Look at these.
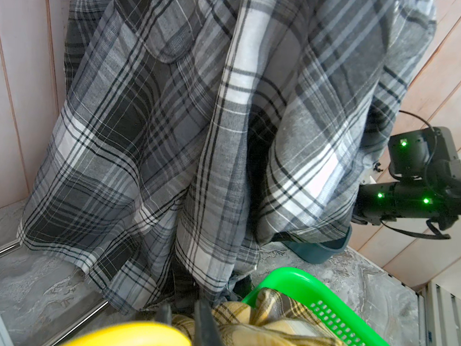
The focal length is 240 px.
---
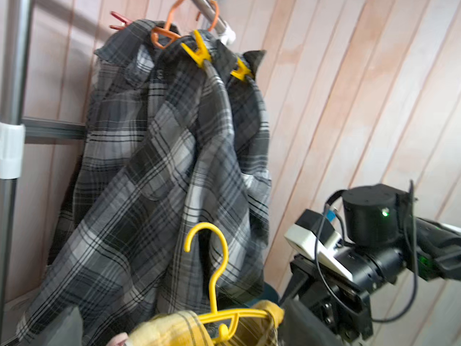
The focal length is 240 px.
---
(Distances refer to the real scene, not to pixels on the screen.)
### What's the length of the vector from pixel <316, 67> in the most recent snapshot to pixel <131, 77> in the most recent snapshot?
Best guess: 62.0 centimeters.

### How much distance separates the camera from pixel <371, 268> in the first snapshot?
Looks like 65.5 centimeters.

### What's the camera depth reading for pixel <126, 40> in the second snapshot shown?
About 36.0 centimeters from the camera.

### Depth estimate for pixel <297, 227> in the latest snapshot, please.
31.3 centimeters, roughly.

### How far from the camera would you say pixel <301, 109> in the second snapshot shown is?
About 81.9 centimeters.

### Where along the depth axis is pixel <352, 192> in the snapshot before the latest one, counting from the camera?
Around 26.6 centimeters.

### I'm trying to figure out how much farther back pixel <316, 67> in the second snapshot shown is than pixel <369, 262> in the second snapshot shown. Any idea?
Something like 45.4 centimeters.

